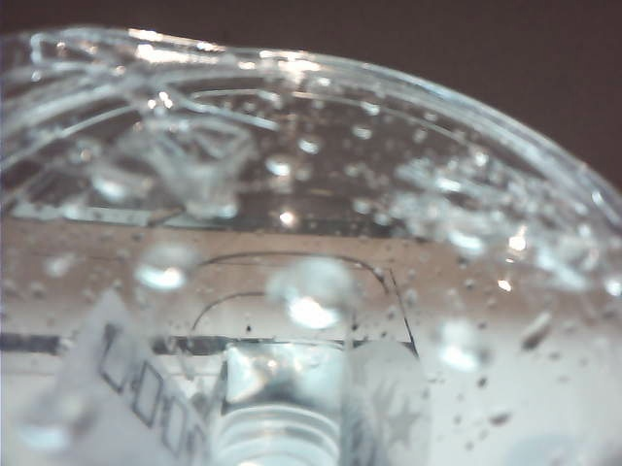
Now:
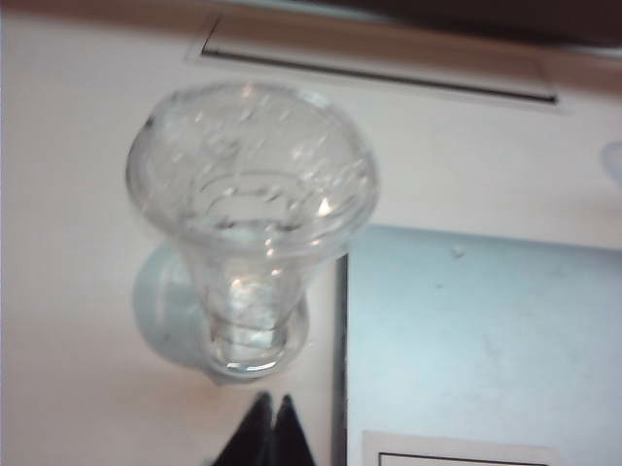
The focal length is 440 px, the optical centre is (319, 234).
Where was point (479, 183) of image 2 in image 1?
out of view
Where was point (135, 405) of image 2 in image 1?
out of view
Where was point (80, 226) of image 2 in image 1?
out of view
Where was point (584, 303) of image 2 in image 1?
out of view
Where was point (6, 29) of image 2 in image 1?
out of view
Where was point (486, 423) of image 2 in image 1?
out of view
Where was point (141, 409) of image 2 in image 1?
out of view
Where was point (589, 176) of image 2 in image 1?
out of view
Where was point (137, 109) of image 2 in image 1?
out of view
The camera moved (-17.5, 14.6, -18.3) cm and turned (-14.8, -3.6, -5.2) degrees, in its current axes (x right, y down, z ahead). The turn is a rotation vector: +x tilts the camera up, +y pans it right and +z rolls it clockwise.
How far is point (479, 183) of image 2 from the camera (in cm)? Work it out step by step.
Same point in image 1: out of view, so can't triangulate
Depth by eye ≈ 37.1 cm
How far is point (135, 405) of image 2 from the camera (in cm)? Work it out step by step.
Same point in image 1: out of view, so can't triangulate
Depth by eye ≈ 22.2 cm
